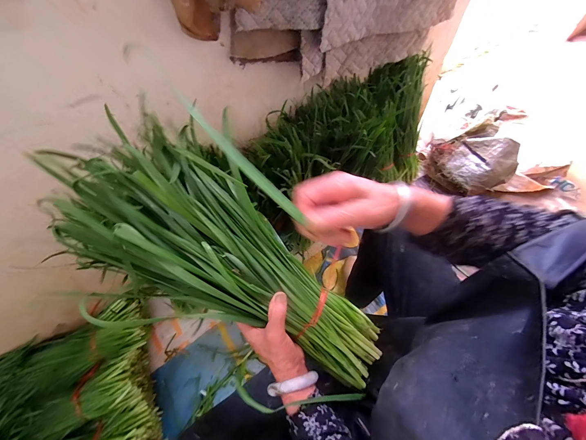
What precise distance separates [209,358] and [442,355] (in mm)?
760

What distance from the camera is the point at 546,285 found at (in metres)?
0.24

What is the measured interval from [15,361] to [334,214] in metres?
1.01

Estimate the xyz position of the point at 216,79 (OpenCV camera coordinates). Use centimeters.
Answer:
(-16.7, -30.7, 56.5)

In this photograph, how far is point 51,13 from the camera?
0.38 m

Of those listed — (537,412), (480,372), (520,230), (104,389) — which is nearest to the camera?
(537,412)

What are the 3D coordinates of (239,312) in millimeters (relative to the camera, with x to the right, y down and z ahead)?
(-74, 128, 360)

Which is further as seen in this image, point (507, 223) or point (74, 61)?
point (74, 61)

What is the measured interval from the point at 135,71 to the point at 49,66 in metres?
0.12

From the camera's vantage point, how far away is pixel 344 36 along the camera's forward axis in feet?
1.95

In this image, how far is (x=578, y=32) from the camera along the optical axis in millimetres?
1775

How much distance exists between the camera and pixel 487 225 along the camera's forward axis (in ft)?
1.03

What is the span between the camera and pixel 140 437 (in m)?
0.62

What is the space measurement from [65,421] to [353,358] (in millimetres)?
816

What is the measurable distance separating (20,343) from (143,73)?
0.84 m

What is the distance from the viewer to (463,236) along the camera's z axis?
317mm

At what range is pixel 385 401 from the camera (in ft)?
0.92

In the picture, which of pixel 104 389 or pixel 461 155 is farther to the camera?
pixel 461 155

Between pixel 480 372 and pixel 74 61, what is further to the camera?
pixel 74 61

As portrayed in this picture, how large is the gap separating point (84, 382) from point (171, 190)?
0.73 m

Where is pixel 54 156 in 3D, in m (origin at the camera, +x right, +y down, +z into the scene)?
(-0.280, -0.075, 0.305)

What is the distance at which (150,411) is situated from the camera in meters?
0.72

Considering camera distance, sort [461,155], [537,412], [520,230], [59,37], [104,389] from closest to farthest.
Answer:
[537,412]
[520,230]
[59,37]
[104,389]
[461,155]
